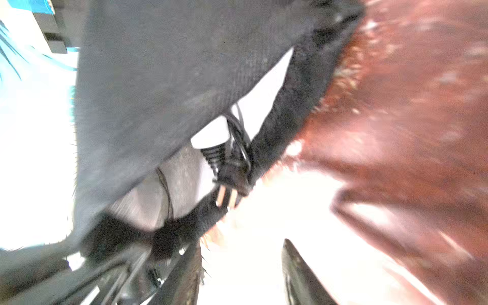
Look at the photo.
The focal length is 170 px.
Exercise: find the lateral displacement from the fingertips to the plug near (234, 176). Left 5 mm.
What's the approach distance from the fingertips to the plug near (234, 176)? About 54 mm.
